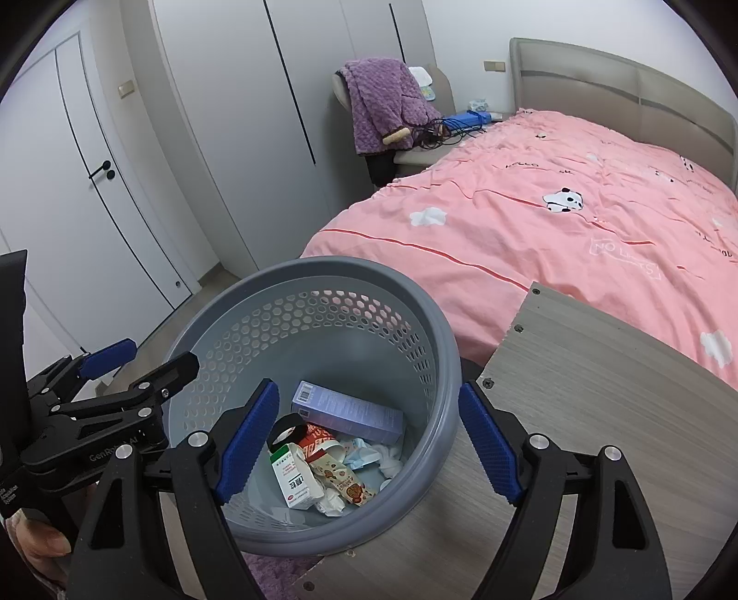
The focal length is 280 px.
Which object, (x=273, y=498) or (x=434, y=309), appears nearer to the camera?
(x=434, y=309)

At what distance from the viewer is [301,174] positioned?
4.065 feet

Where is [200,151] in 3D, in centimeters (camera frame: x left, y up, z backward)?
(65.3, 60.8, -82.4)

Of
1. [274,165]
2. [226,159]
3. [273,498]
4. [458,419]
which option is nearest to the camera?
[458,419]

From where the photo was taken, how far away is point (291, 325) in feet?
1.07

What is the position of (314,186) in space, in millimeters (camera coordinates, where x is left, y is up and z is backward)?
(281, 619, -1326)

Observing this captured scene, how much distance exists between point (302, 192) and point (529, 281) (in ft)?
3.97

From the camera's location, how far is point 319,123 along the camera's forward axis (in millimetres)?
1176

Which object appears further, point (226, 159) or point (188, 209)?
point (188, 209)

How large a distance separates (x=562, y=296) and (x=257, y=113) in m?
1.26

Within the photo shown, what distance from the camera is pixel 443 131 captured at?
1.16 meters

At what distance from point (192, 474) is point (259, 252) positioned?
131.4 cm

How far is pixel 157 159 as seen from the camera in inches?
41.29

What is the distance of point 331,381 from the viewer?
380 millimetres

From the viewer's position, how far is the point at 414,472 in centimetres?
13.0

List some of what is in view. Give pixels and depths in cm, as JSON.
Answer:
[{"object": "grey wooden table", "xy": [577, 393], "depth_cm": 15.6}]

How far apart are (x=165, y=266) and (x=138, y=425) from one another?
1.69 m

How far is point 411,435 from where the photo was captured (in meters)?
0.37
